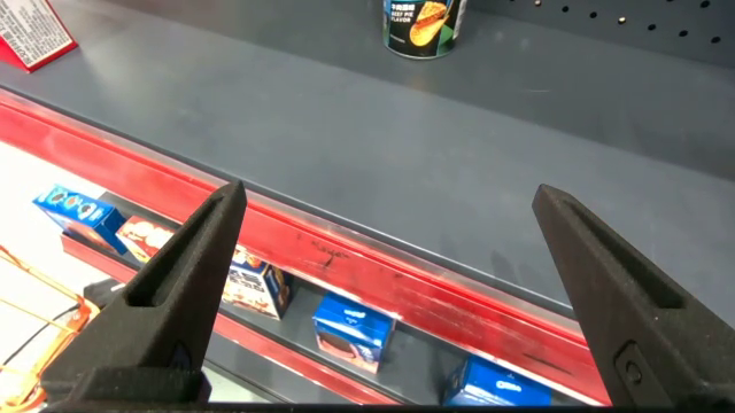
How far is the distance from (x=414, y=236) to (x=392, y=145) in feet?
0.25

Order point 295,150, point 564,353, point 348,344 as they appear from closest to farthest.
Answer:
point 564,353, point 295,150, point 348,344

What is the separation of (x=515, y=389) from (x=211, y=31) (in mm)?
504

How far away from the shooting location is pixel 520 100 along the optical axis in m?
0.30

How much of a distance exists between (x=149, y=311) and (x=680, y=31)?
0.46m

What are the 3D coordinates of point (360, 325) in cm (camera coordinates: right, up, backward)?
(-0.8, -16.1, -50.4)

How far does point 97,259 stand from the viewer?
0.71 meters

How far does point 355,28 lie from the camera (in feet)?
1.19

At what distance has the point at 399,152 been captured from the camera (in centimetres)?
26.6

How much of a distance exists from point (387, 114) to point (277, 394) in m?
0.94

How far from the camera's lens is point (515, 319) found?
0.21m

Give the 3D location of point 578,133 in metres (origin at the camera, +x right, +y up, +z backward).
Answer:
(0.158, 0.054, -0.279)

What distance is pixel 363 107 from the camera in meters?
0.29

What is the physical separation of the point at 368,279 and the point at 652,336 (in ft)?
0.58

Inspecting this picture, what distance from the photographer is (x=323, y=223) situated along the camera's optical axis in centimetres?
23.3

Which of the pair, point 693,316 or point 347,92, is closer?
point 693,316

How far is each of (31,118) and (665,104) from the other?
0.51 m

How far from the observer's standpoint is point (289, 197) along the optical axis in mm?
240

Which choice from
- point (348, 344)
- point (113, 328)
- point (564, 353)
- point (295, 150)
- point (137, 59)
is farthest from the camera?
point (348, 344)

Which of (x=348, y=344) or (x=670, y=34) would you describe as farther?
(x=348, y=344)

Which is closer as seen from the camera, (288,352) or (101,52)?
(101,52)

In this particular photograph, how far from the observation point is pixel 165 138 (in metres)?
0.27

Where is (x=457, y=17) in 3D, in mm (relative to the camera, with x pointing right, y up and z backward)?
(77, 159, -316)
